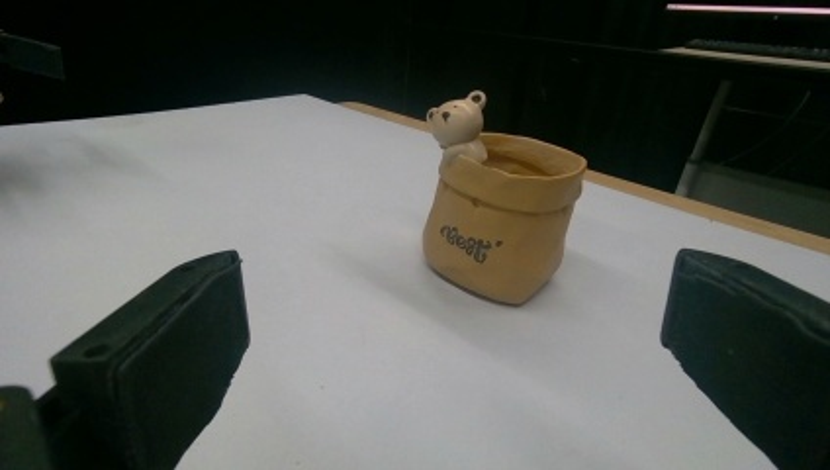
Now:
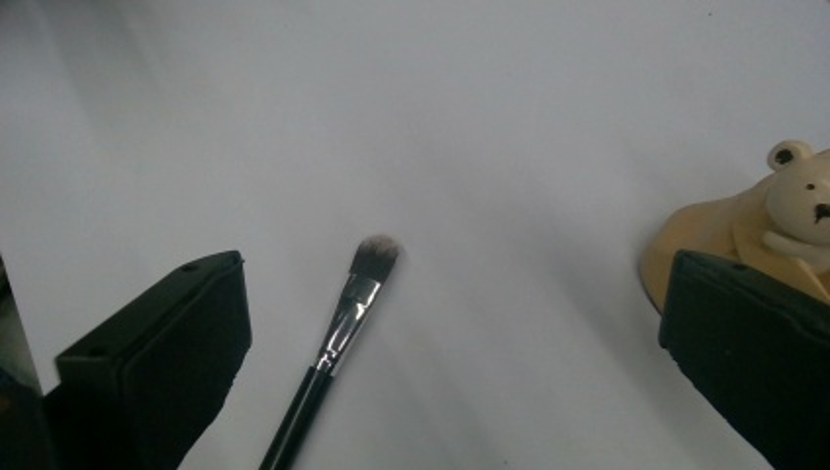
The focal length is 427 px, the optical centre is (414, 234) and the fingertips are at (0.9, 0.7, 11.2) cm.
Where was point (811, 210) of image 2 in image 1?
[442, 118]
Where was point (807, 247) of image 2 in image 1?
[458, 146]
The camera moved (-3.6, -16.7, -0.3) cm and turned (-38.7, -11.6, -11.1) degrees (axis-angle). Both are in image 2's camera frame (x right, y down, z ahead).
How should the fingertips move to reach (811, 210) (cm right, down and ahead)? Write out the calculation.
Same point in image 1: (442, 118)
Lens distortion: small
Corrected for the turn = (442, 118) rotated by (38.7, 11.6, 11.1) degrees = (664, -346)
Shift in y = -346 - 210 = -556 px
Pixels from centre = -346 - 234 = -580 px
Depth = (focal length * move down - pixels from centre * move ahead) / shift = (427 * (-16.7) - (-580) * (-0.3)) / (-556) = (-7130.9 - 174) / (-556) = -7304.9 / (-556) = 13.1 cm
Right of the camera = (x - centre x) * depth / focal length = (811 - 414) * 13.1 / 427 = 12.2 cm
Down from the camera = (y - centre y) * depth / focal length = (210 - 234) * 13.1 / 427 = -0.7 cm
Offset = (right, down, depth) - fingertips = (12.2, -0.7, 13.1) - (0.9, 0.7, 11.2) = (11.3, -1.4, 1.9) cm
Is that point where the fingertips would close? no
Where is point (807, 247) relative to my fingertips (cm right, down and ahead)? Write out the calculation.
Same point in image 1: (458, 146)
Lens distortion: small
Corrected for the turn = (458, 146) rotated by (38.7, 11.6, 11.1) degrees = (669, -270)
Shift in y = -270 - 247 = -517 px
Pixels from centre = -270 - 234 = -504 px
Depth = (focal length * move down - pixels from centre * move ahead) / shift = (427 * (-16.7) - (-504) * (-0.3)) / (-517) = (-7130.9 - 151.2) / (-517) = -7282.1 / (-517) = 14.1 cm
Right of the camera = (x - centre x) * depth / focal length = (807 - 414) * 14.1 / 427 = 13.0 cm
Down from the camera = (y - centre y) * depth / focal length = (247 - 234) * 14.1 / 427 = 0.4 cm
Offset = (right, down, depth) - fingertips = (13.0, 0.4, 14.1) - (0.9, 0.7, 11.2) = (12.1, -0.3, 2.9) cm
Is that point where the fingertips would close? no
